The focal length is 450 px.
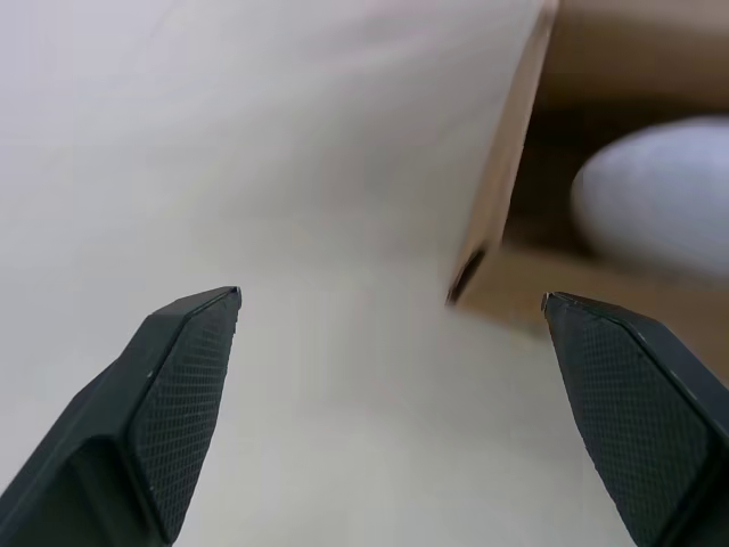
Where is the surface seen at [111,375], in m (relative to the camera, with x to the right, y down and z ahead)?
(-0.035, 0.014, 0.062)

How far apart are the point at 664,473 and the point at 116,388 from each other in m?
0.076

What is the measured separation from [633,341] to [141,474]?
0.243 ft

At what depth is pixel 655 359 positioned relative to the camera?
6.6 centimetres

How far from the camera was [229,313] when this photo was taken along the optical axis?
94 millimetres

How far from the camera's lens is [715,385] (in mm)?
61

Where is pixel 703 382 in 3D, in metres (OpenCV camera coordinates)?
(0.047, 0.015, 0.061)

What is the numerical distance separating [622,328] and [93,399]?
0.079 meters

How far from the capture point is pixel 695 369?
0.208ft

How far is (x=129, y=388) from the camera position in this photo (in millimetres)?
60

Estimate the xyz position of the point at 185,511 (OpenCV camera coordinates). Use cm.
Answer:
(-2.9, 3.8, 7.2)

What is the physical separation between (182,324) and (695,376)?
0.249ft

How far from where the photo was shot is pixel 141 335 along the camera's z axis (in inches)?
2.68

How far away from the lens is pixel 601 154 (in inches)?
6.03

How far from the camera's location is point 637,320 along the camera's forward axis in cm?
7.4

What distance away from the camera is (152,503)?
6.1 cm

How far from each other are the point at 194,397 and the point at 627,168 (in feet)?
0.470

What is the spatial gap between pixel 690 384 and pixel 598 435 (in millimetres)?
21
